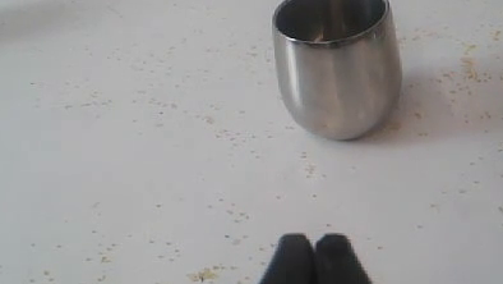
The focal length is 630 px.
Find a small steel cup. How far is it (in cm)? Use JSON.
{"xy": [333, 28], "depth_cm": 39.1}
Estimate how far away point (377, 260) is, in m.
0.301
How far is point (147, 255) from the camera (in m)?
0.326
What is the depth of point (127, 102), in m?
0.444
